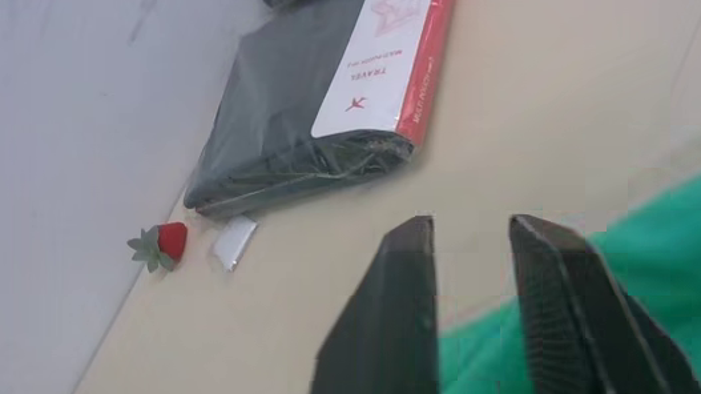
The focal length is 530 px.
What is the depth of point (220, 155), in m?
0.373
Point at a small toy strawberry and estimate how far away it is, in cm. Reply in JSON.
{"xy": [158, 245], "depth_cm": 41.4}
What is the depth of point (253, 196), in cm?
35.8
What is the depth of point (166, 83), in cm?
44.4
